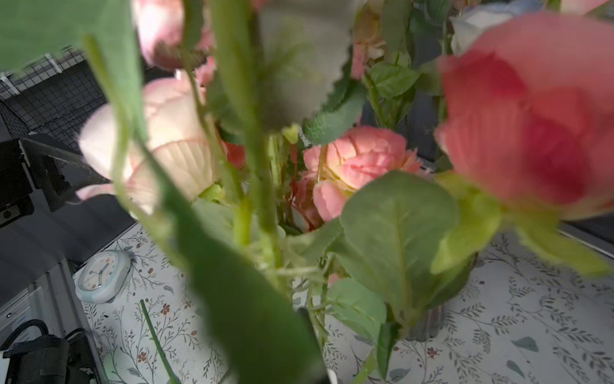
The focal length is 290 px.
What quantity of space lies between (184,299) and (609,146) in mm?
628

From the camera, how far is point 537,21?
3.47 inches

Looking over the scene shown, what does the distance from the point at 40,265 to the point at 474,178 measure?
88.3cm

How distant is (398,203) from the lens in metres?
0.107

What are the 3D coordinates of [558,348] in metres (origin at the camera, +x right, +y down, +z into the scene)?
(0.354, 0.203, 0.465)

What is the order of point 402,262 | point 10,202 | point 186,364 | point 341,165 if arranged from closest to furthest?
point 402,262 < point 341,165 < point 10,202 < point 186,364

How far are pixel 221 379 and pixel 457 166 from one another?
0.513m

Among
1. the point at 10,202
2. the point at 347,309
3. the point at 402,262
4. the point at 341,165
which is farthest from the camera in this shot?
the point at 10,202

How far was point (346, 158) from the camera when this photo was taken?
0.148m

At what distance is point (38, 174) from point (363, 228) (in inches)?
11.29

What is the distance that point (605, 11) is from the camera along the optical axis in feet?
0.777

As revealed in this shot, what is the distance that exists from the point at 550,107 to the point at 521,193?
2.5 cm

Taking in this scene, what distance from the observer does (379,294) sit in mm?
154

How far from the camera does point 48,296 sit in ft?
2.054

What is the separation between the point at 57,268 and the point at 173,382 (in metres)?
0.431

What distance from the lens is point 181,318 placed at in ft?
1.836

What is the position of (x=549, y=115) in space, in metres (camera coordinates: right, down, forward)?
(0.068, -0.021, 0.086)

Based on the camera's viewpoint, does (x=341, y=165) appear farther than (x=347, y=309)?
No

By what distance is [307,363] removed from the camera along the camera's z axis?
2.97 inches

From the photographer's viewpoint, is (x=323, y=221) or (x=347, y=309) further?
(x=347, y=309)

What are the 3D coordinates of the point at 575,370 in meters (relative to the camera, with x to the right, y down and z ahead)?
(0.361, 0.221, 0.449)

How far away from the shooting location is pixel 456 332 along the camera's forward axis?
49.1 cm

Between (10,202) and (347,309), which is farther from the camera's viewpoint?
(10,202)
